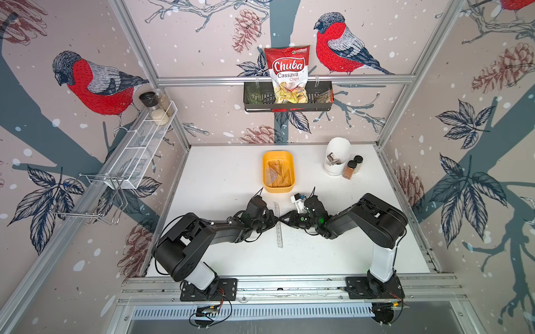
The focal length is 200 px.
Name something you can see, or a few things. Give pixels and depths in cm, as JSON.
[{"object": "pink triangle set square", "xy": [284, 176], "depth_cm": 107.7}, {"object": "pink flat set square", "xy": [271, 174], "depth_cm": 107.9}, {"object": "brown spice jar", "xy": [348, 173], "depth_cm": 103.5}, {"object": "black lid grinder jar", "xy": [150, 99], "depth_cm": 78.4}, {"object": "black hanging basket", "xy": [257, 96], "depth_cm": 91.8}, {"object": "white wire shelf", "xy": [142, 142], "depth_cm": 80.7}]
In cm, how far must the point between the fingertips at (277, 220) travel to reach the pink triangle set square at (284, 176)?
25.5
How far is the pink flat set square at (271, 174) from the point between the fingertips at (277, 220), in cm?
26.0
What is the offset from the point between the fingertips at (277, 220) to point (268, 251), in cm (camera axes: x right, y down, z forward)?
-4.0, 10.3, -7.7
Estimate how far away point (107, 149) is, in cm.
70.9
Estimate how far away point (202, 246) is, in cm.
45.6
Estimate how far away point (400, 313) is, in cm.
68.5
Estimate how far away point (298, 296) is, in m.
0.735
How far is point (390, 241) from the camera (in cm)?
48.6
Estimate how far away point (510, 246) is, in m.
0.590
